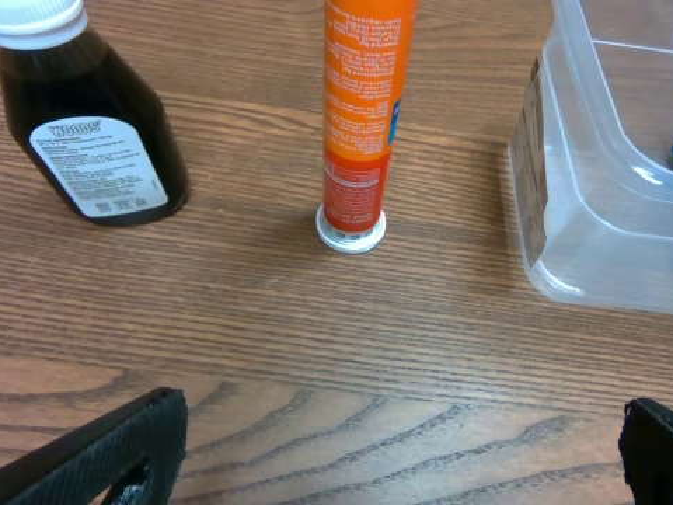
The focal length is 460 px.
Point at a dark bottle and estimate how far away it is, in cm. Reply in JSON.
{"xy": [84, 111], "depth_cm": 15.6}
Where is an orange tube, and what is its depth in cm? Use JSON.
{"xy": [368, 37], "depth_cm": 12.6}
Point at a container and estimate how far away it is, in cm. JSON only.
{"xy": [651, 63], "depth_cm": 28.9}
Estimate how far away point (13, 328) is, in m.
0.18
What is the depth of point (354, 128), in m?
0.15
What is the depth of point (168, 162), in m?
0.19
